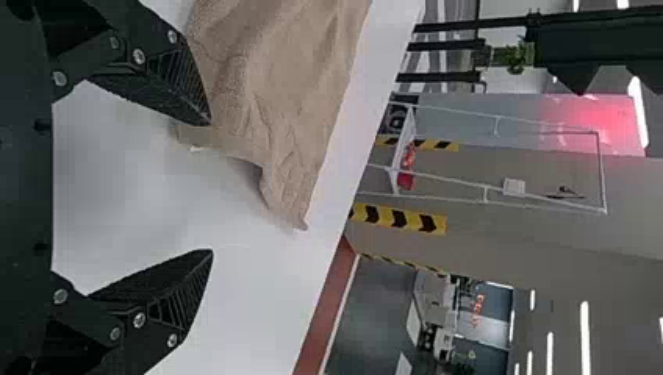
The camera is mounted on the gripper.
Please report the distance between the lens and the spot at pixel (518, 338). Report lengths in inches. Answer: That's 375.4 inches.
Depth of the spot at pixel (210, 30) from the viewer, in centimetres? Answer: Roughly 24.1 centimetres.
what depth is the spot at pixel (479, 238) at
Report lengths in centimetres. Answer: Approximately 209.9 centimetres.
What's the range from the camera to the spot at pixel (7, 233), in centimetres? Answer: It's about 9.7 centimetres away.
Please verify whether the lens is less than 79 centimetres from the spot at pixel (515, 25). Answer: No
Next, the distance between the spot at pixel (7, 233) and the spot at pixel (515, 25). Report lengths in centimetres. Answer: Around 234.2 centimetres.
